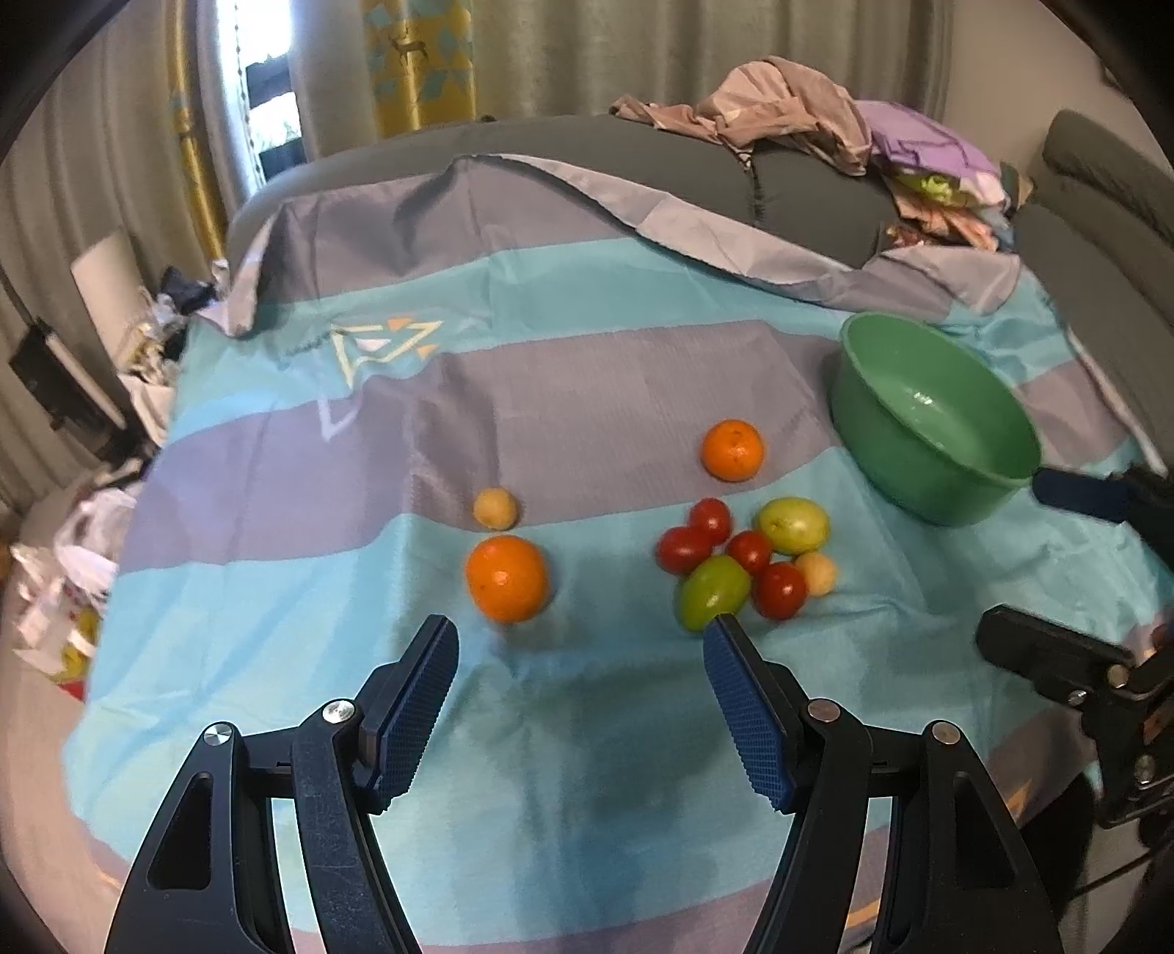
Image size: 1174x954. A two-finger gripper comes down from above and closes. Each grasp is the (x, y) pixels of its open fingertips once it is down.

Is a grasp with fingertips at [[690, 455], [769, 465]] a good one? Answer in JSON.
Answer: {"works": true}

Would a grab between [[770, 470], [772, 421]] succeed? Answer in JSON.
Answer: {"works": false, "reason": "slips"}

